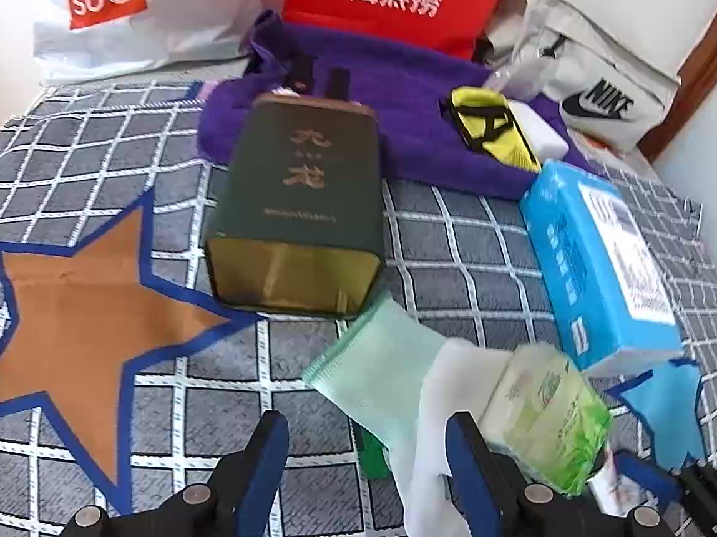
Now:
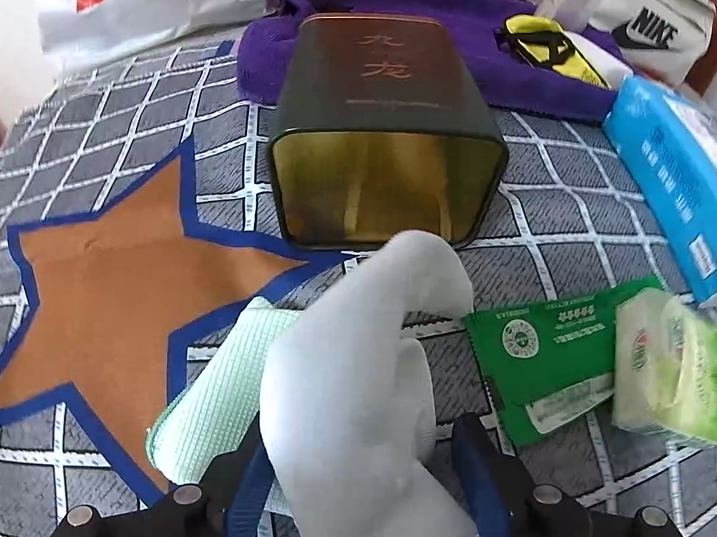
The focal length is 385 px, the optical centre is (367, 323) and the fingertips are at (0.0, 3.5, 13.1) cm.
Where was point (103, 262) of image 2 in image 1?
[74, 295]
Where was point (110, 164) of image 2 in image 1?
[83, 201]
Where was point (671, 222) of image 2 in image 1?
[560, 301]
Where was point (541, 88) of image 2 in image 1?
[464, 169]
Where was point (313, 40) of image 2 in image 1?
[257, 129]
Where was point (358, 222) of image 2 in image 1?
[271, 294]
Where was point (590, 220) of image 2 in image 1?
[476, 298]
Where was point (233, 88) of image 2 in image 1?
[193, 143]
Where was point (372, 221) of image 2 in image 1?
[284, 292]
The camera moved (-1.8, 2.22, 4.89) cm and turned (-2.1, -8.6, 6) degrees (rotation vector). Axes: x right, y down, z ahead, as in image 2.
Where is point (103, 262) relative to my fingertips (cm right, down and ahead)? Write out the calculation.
In image 1: (74, 295)
Lens distortion: too large to triangulate
Depth: about 14.7 cm
Right of the camera: about -12.3 cm
Down from the camera: about -2.8 cm
Offset = (right, down, depth) - fingertips = (-12.3, -2.8, 14.7) - (0.0, 3.5, 13.1) = (-12.3, -6.3, 1.6) cm
If I closed now, would that point be between the fingertips? no
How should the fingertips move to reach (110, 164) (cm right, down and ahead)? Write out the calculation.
In image 1: (83, 201)
Lens distortion: too large to triangulate
Depth: about 17.8 cm
Right of the camera: about -15.4 cm
Down from the camera: about -9.5 cm
Offset = (right, down, depth) - fingertips = (-15.4, -9.5, 17.8) - (0.0, 3.5, 13.1) = (-15.4, -13.0, 4.7) cm
If I closed now, would that point be between the fingertips? no
